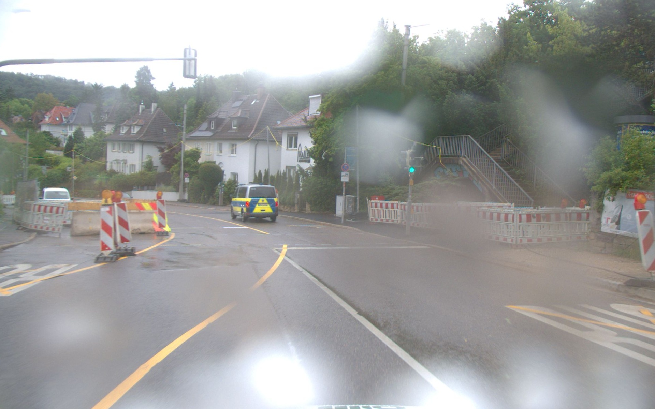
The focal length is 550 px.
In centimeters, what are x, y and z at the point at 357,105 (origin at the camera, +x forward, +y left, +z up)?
(2897, -127, 481)

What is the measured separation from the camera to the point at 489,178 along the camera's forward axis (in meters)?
23.9

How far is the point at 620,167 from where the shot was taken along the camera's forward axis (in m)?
14.4

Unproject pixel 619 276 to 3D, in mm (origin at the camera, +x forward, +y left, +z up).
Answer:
(10686, -5553, -1387)

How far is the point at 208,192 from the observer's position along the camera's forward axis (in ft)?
174

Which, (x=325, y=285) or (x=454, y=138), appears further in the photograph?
(x=454, y=138)

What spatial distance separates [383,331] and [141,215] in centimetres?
1673

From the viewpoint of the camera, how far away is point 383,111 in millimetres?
30350

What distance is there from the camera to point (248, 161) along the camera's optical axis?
175 ft

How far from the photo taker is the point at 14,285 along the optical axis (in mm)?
9274

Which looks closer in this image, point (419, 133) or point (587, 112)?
point (587, 112)

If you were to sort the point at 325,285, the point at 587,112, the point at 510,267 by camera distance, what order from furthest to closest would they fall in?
the point at 587,112 > the point at 510,267 > the point at 325,285

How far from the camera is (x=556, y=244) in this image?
1751 centimetres

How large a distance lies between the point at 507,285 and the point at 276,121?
4819 cm

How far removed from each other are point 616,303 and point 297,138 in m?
41.2

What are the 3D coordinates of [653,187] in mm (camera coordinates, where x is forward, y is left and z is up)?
(13889, -8073, 317)

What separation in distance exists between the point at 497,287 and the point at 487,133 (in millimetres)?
20046

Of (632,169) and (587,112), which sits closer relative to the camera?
(632,169)

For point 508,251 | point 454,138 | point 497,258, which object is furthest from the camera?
point 454,138

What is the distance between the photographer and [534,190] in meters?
24.0

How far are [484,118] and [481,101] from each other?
0.89 metres

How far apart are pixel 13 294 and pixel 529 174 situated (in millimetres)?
21693

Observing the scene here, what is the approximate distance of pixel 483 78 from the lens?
2892cm
